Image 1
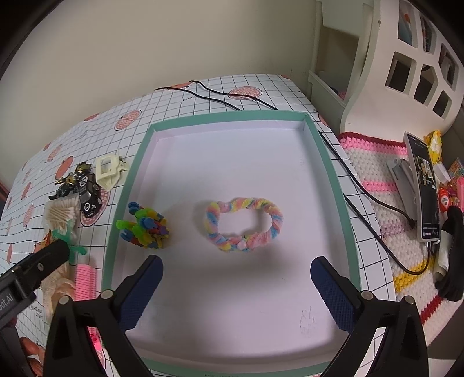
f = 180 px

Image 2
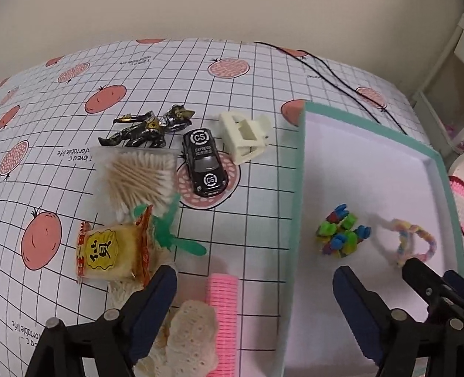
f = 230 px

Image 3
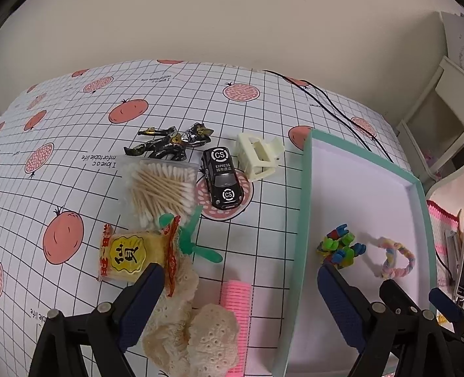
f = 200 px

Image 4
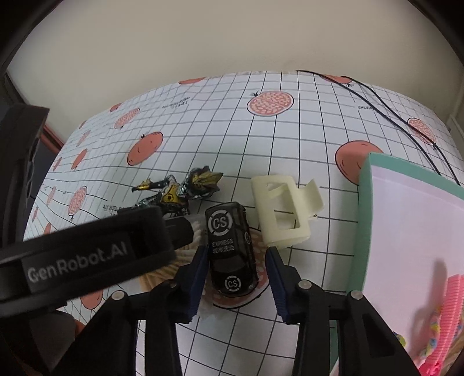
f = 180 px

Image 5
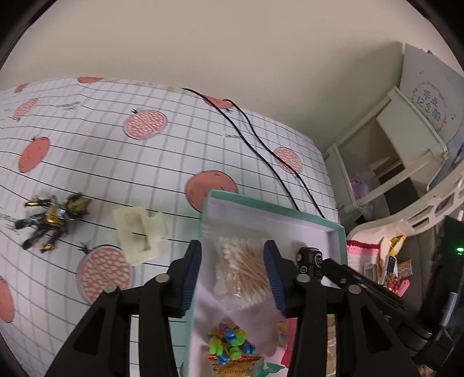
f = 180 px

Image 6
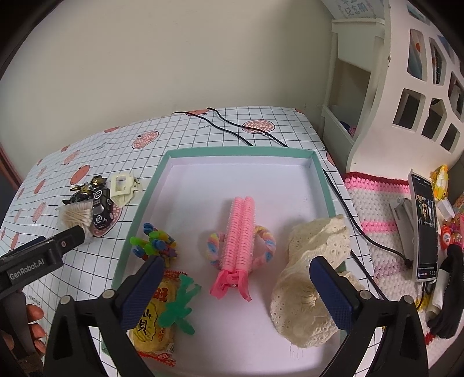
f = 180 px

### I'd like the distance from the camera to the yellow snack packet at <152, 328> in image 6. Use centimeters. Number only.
11

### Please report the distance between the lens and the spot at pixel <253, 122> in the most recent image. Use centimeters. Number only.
36

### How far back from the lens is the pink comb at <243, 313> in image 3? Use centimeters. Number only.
13

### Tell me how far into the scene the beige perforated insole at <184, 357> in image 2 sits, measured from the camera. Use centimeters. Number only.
9

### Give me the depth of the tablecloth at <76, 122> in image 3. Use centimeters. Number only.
26

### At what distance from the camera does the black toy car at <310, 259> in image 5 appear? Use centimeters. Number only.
20

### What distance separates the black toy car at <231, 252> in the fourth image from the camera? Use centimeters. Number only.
11

